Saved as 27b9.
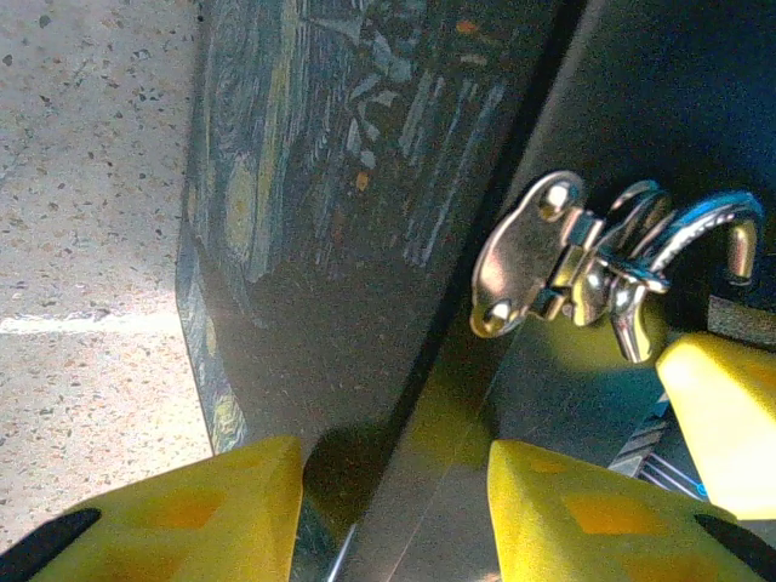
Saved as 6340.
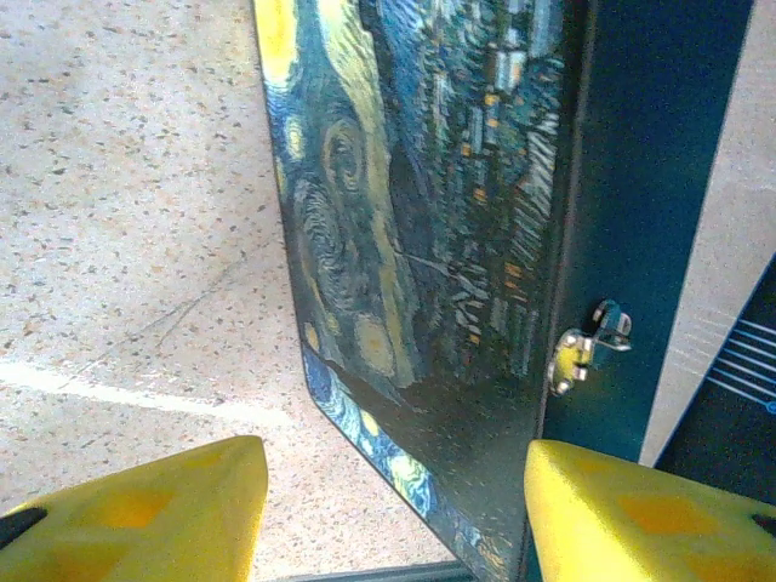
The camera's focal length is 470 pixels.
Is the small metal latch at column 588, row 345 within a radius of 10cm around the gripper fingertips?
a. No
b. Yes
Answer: b.
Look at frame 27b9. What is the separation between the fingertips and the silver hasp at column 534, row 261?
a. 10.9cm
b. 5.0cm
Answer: b.
